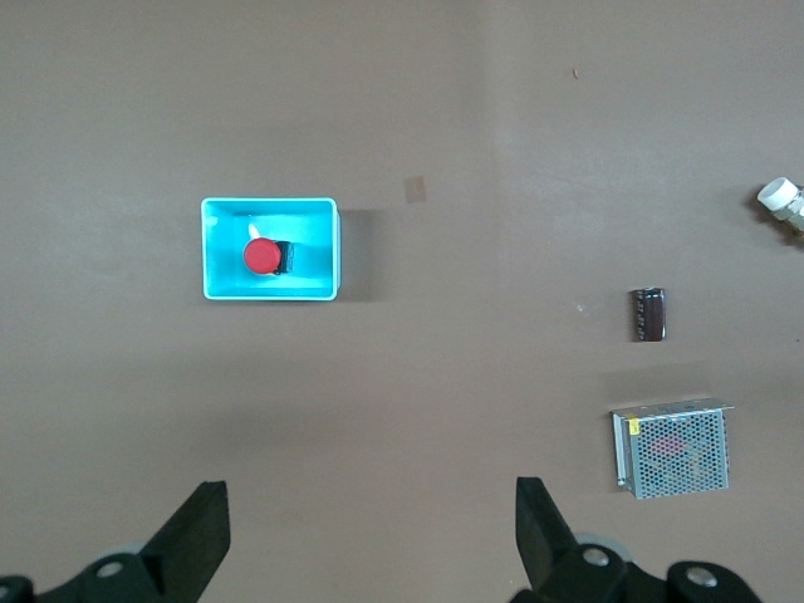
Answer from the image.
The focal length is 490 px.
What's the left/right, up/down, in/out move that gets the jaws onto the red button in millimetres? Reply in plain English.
138 millimetres left, 87 millimetres up and 354 millimetres forward, relative to the hand.
